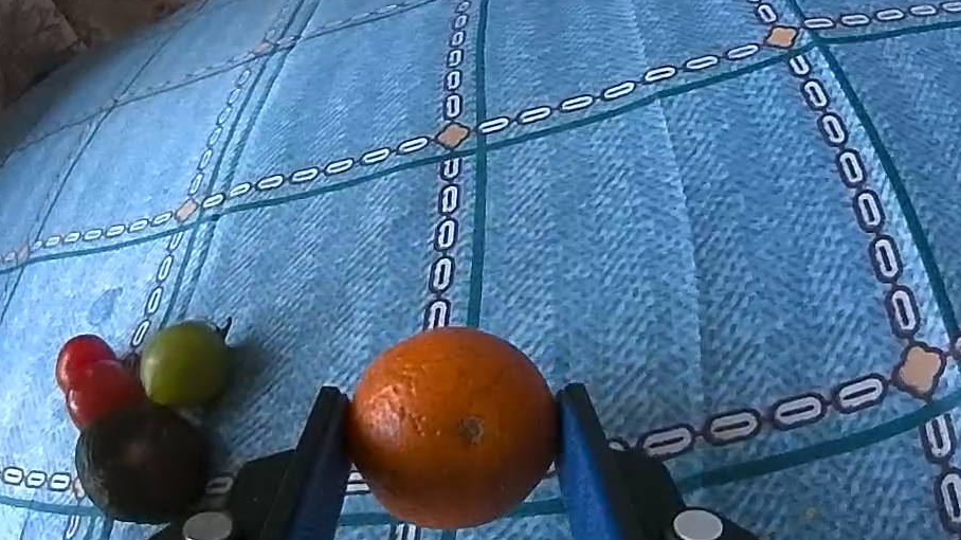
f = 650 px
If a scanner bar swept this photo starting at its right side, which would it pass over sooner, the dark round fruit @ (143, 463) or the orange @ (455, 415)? The orange.
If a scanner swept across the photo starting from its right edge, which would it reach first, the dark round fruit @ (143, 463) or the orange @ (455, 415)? The orange.
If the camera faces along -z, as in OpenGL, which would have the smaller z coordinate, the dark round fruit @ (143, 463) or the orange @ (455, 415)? The dark round fruit.
